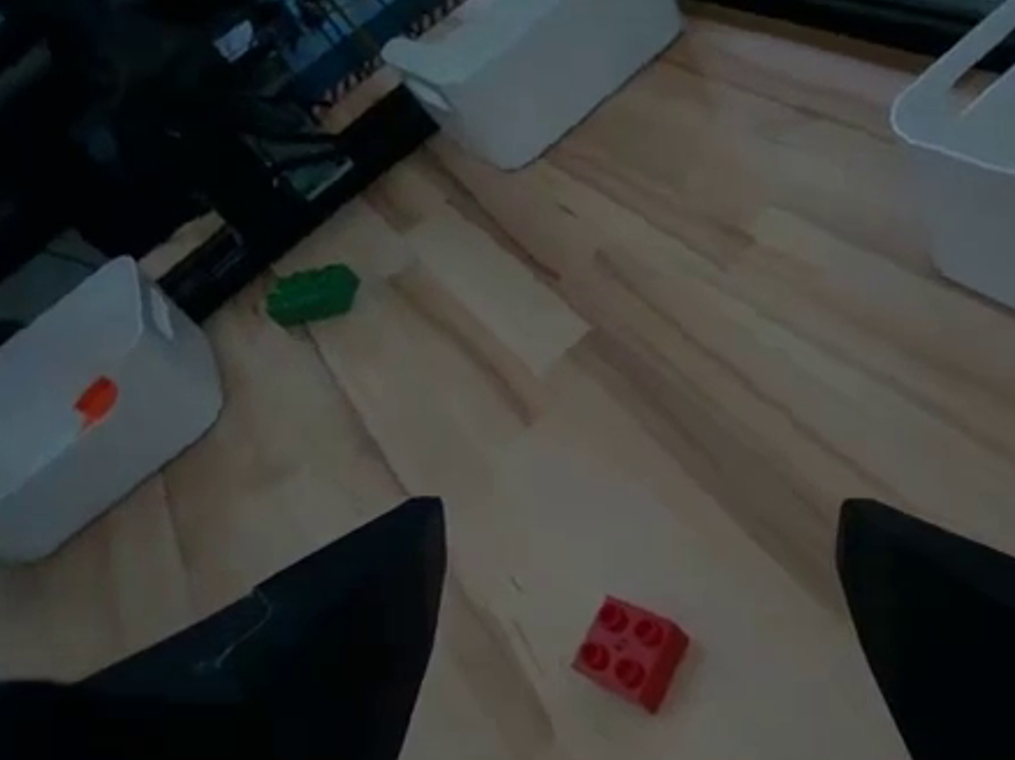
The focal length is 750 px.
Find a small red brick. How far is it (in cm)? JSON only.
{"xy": [629, 649], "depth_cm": 28.4}
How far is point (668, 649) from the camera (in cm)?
28.2
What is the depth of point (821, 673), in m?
0.270
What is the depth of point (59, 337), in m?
0.535
